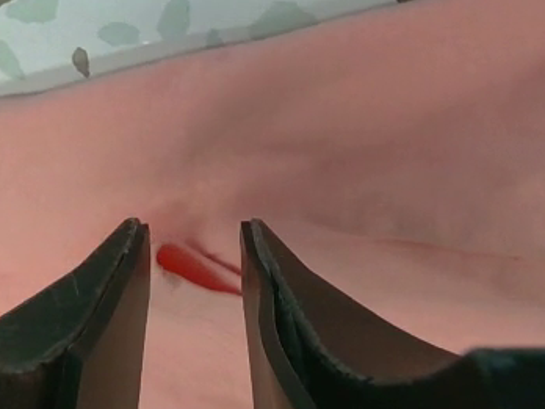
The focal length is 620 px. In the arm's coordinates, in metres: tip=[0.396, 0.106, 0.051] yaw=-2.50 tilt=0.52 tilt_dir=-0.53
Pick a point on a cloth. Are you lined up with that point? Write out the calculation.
Cloth: pixel (465, 154)
Where the gripper would land: (220, 172)
Offset right in the image ≈ 0.066 m
Offset up in the image ≈ 0.012 m
Image right, in the arm's axes = (cos(yaw), sin(yaw)) = (cos(-2.50), sin(-2.50)) = (-0.801, -0.598)
Image up, in the arm's axes = (-sin(yaw), cos(yaw)) = (0.598, -0.801)
Move = offset right * image right + offset up * image up = 0.066 * (-0.801, -0.598) + 0.012 * (0.598, -0.801) = (-0.046, -0.049) m
Target = tip + move = (0.396, 0.106) + (-0.046, -0.049) = (0.350, 0.057) m
Length of the move = sqrt((-0.046)^2 + (-0.049)^2) = 0.067 m
Lined up (within 0.02 m)? 0.067 >= 0.02, so no
